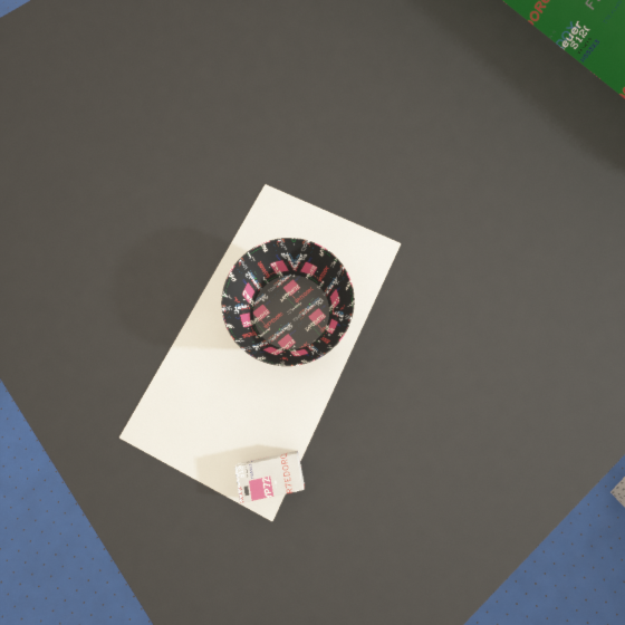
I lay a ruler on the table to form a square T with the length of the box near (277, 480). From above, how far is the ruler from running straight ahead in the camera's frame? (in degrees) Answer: 11
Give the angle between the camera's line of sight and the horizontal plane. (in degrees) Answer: 77
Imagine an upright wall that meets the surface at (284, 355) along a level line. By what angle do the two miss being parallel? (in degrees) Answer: 25
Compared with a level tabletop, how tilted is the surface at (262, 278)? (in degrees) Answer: 64
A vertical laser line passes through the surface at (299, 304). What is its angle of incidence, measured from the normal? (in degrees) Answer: 0
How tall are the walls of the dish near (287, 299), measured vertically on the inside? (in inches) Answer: 2
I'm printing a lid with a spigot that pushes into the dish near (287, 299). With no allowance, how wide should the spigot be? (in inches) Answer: 6
